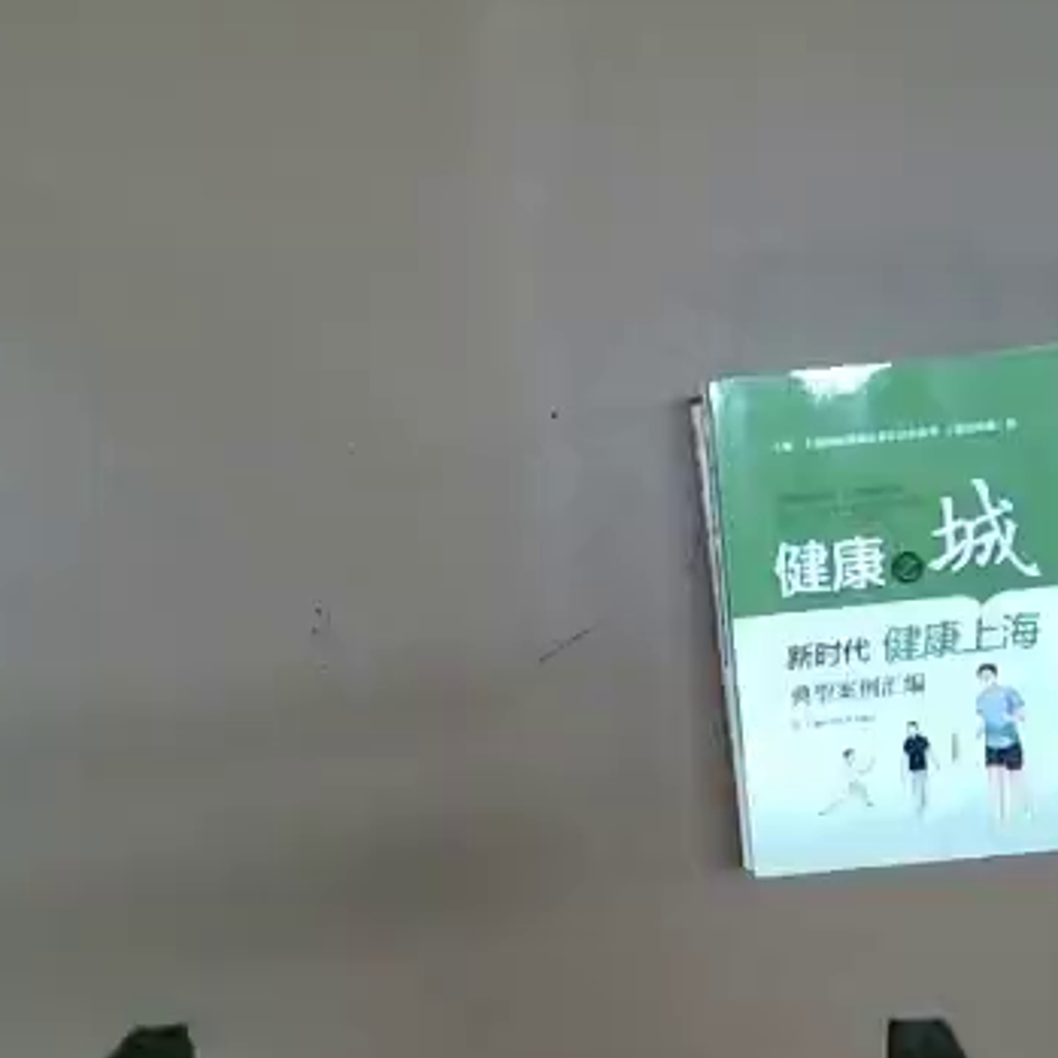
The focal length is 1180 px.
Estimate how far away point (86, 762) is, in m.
0.602
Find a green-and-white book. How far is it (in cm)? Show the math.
Pixel: (892, 504)
Opposite edges: (882, 364), (926, 859)
Span in the image = √((926 - 882)² + (859 - 364)²) = 497 px
Physical span ≈ 23.7 cm
Distance = focal length × physical span / span in the image = 1180 × 23.7 / 497 = 56.3 cm
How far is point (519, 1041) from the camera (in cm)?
61.4
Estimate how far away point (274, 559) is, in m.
0.595
